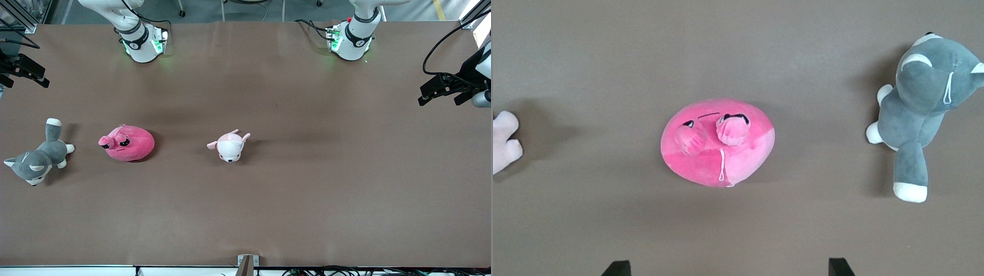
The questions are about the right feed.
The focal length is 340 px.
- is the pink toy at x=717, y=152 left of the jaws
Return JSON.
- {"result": true}
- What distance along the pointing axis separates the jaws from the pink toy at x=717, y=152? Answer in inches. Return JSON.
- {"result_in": 13.2}
